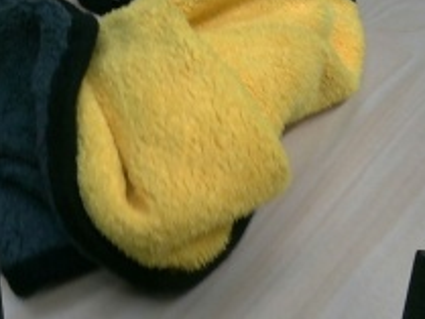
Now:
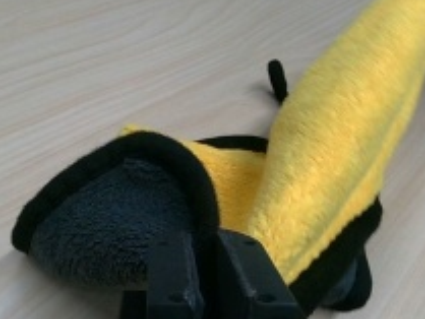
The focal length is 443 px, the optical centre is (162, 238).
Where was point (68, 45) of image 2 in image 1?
out of view
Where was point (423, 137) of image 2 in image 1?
out of view
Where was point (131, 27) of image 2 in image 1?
out of view
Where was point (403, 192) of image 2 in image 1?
out of view
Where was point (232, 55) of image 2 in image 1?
out of view
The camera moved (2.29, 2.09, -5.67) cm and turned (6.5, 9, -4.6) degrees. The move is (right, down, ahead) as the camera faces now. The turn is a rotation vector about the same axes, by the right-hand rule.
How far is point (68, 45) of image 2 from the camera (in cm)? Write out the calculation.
Same point in image 1: out of view, so can't triangulate
Depth ≈ 32.2 cm
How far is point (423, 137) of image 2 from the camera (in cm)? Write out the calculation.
Same point in image 1: out of view, so can't triangulate
Depth ≈ 32.6 cm
